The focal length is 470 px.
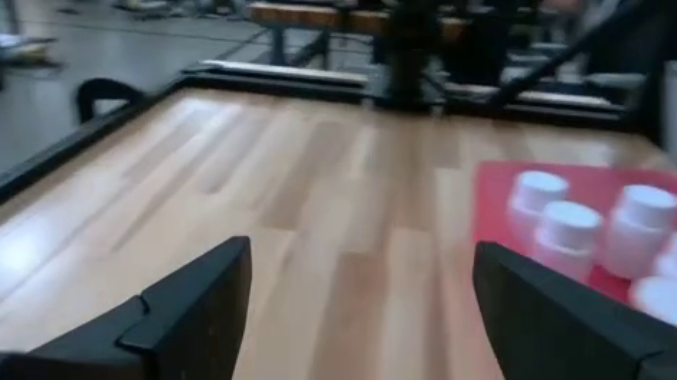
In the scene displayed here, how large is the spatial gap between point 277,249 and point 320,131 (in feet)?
0.927

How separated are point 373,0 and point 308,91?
9.61 inches

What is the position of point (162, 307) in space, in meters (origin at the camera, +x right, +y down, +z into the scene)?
(-0.026, 0.018, 0.069)

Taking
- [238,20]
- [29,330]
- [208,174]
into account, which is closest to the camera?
[29,330]

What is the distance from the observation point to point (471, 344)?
319mm

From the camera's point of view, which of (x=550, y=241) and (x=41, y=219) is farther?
(x=41, y=219)

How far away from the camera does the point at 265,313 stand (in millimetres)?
332

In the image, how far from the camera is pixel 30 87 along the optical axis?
3391 millimetres

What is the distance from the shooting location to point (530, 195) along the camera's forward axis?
37.7cm

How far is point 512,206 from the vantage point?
0.392 metres

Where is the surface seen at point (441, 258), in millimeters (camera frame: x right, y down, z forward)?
(88, 59, 404)

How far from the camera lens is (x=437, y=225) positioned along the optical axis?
451mm

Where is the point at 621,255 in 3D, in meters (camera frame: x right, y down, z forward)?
(0.231, 0.054, 0.385)

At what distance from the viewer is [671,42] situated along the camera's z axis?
665 millimetres

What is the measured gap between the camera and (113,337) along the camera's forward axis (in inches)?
2.36

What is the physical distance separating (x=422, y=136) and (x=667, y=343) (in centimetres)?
60.2

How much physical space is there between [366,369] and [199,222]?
21.4cm

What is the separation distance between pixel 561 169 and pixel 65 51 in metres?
4.335

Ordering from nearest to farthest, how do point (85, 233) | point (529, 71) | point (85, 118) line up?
point (85, 233) → point (85, 118) → point (529, 71)

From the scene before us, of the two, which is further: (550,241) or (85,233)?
(85,233)

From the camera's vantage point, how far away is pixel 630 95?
72.7 cm

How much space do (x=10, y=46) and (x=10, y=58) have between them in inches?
4.88

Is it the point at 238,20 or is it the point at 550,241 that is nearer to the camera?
the point at 550,241
